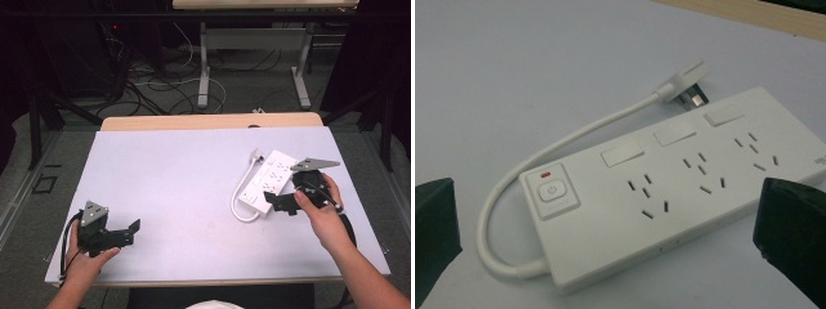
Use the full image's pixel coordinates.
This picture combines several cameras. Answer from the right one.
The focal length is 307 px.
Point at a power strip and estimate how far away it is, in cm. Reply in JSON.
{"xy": [680, 175], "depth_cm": 21.1}
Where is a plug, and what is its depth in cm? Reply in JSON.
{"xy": [687, 88], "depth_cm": 25.0}
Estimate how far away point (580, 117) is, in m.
0.278
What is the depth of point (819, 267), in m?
0.072
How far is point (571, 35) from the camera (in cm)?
34.6
